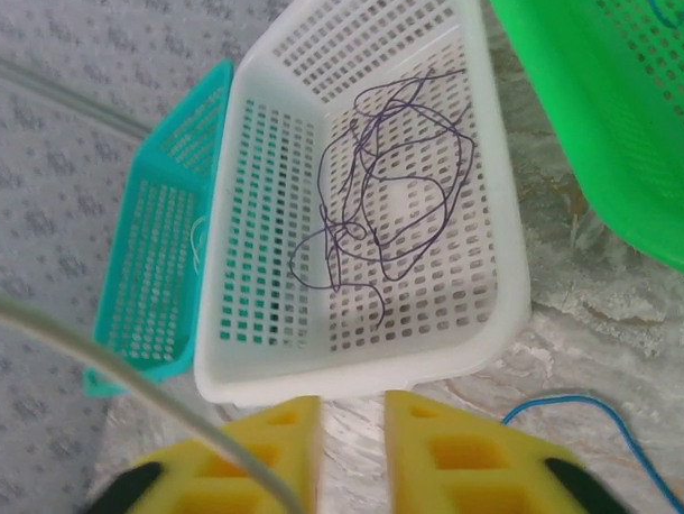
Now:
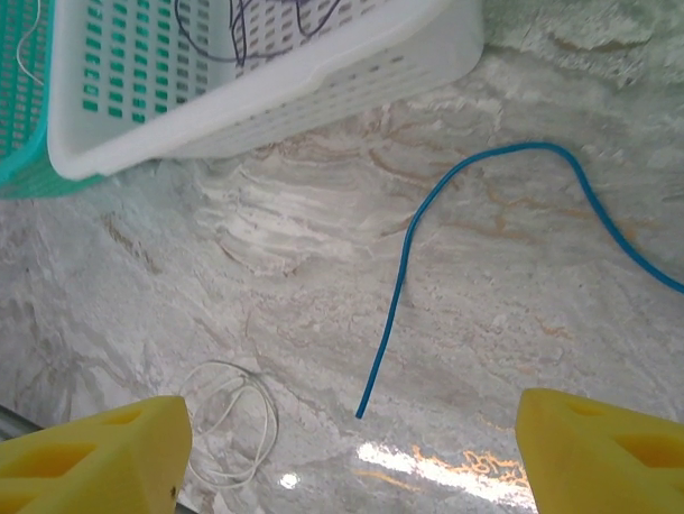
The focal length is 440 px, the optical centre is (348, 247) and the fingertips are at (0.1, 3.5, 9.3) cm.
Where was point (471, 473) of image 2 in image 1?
out of view
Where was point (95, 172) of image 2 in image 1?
[232, 404]
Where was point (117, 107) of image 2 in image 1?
[243, 333]
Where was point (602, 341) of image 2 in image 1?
out of view
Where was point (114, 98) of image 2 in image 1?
[241, 326]
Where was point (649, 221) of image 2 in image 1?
out of view
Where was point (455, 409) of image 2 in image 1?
out of view
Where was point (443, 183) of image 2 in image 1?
[509, 418]
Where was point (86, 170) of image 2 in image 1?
[225, 400]
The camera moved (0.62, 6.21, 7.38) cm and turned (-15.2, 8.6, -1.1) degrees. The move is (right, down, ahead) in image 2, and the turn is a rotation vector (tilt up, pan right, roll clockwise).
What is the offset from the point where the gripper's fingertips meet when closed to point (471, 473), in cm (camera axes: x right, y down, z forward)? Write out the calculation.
Match in image 1: out of view, so can't triangulate
Depth ≈ 19.9 cm
Right of the camera ≈ 5.7 cm
Down from the camera ≈ 10.3 cm
From the fingertips = (right, down, depth) − fingertips = (5.7, 10.3, 19.9) − (0.1, 3.5, 9.3) = (5.6, 6.8, 10.6) cm
Between the fingers? no
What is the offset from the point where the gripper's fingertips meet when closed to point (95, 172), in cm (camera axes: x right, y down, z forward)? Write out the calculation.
Match in image 1: (232, 404)
Lens distortion: small
Corrected for the turn = (232, 404) rotated by (15.2, -8.6, 1.1) degrees = (165, 283)
Shift in y = 283 − 172 = 111 px
Pixels from centre = 283 − 247 = 36 px
Depth = (focal length × move down − pixels from centre × move ahead) / shift = (440 × 6.21 − 36 × 7.38) / 111 = (2732.4 − 265.68) / 111 = 2466.72 / 111 = 22.2 cm
Right of the camera = (x − centre x) × depth / focal length = (95 − 348) × 22.2 / 440 = -12.8 cm
Down from the camera = (y − centre y) × depth / focal length = (172 − 247) × 22.2 / 440 = -3.8 cm
From the fingertips = (right, down, depth) − fingertips = (-12.8, -3.8, 22.2) − (0.1, 3.5, 9.3) = (-12.9, -7.3, 12.9) cm
Between the fingers? no
